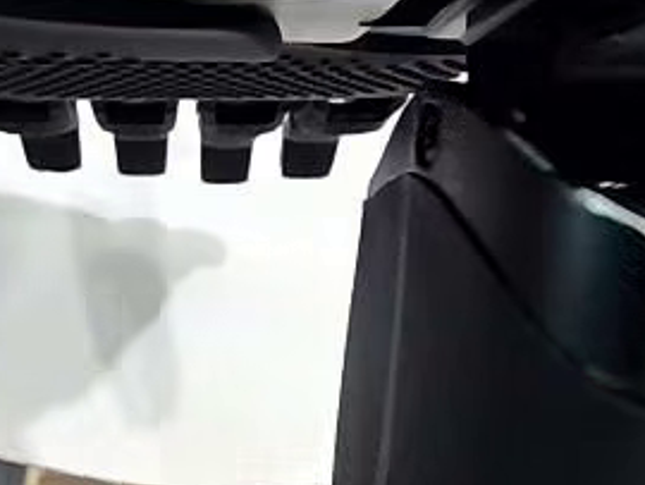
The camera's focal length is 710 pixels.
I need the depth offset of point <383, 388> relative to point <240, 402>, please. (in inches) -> -7.9
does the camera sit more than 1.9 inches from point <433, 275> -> yes
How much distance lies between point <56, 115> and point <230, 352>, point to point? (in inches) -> 6.8
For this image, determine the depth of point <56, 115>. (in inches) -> 4.4
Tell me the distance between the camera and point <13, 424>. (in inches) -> 9.1
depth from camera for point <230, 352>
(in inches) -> 10.7
